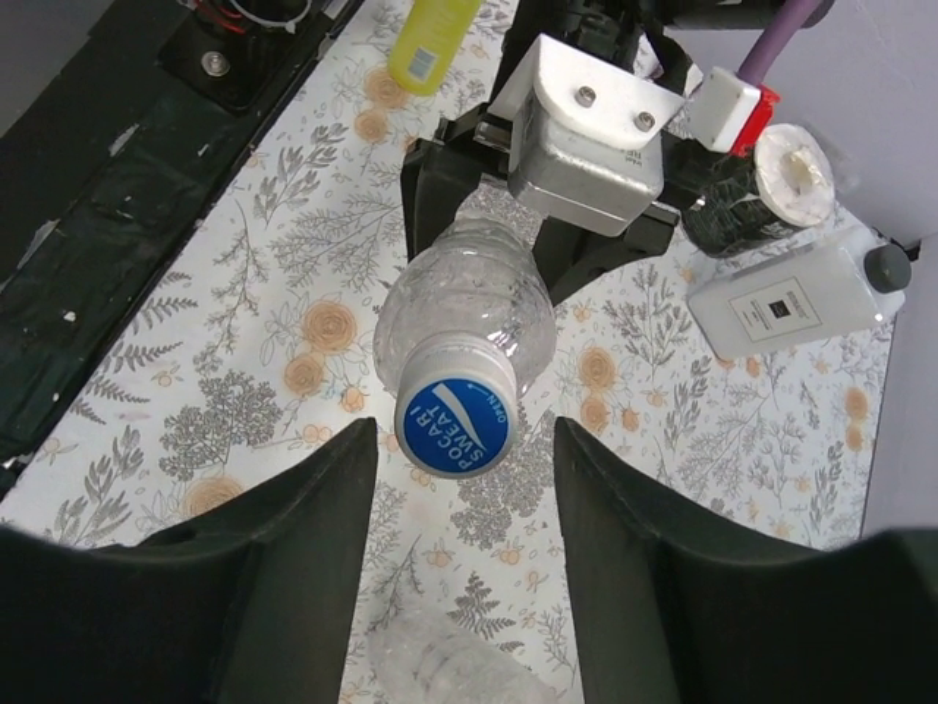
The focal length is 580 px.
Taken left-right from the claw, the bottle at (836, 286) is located 11 inches to the right.
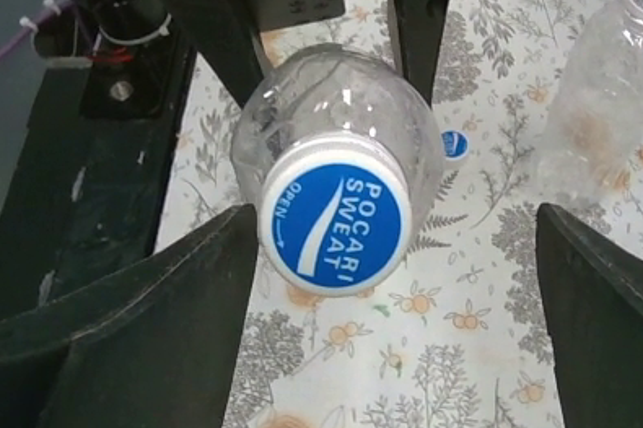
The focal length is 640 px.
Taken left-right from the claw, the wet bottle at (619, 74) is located 5 inches to the right.
